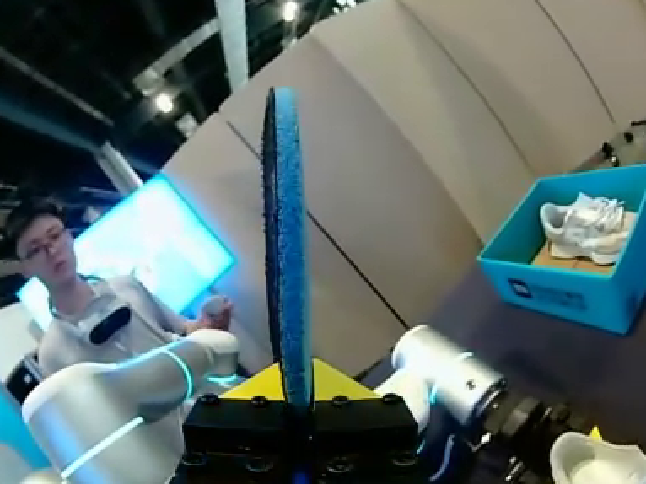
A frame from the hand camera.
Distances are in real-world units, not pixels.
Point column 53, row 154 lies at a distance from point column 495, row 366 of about 6.4 m.
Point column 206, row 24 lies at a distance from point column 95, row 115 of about 2.5 m.
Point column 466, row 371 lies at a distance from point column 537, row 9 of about 2.4 m.
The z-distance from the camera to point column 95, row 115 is 4.9 m.
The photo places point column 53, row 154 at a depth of 4.5 m.
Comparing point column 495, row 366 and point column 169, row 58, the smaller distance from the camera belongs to point column 495, row 366.
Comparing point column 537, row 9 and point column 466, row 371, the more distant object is point column 537, row 9.
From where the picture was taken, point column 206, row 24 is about 4.9 m away.
